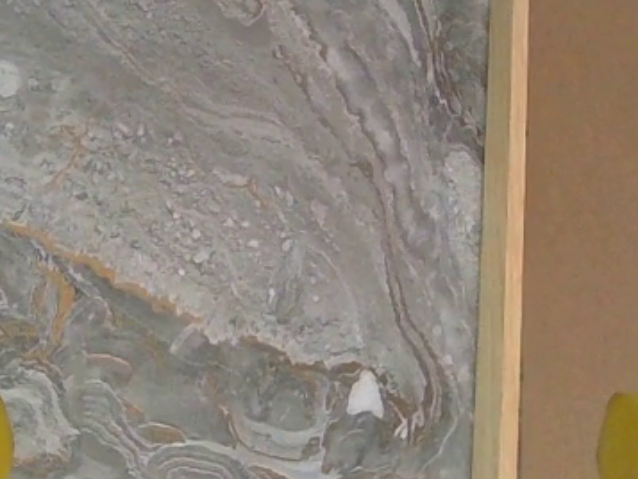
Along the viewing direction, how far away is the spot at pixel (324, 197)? It's about 0.273 metres away.
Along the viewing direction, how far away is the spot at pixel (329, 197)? It's about 0.274 metres away.
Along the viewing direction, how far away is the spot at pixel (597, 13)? It's about 0.379 metres away.
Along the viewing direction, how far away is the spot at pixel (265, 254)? It's about 0.250 metres away.
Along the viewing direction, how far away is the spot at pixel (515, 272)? It's about 0.346 metres away.
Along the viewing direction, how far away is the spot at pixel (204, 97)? It's about 0.233 metres away.
